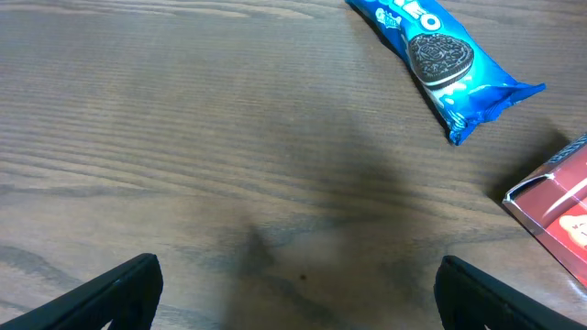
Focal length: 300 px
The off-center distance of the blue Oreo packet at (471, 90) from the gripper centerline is 0.109 metres right.
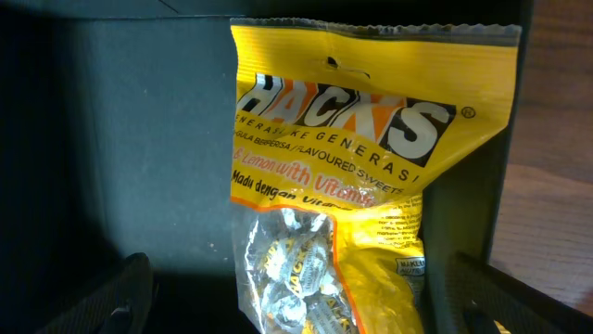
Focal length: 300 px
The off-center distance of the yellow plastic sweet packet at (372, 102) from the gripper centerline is 0.027 metres right.
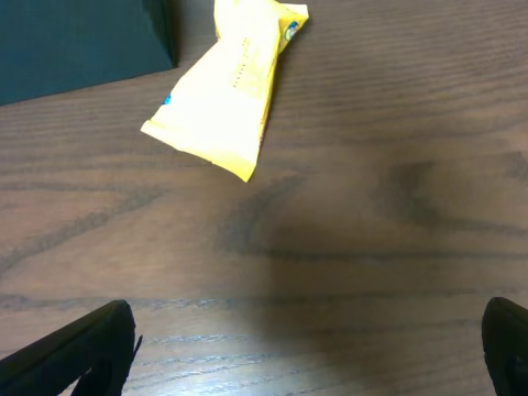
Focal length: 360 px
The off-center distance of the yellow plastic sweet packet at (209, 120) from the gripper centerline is 0.054 metres left.
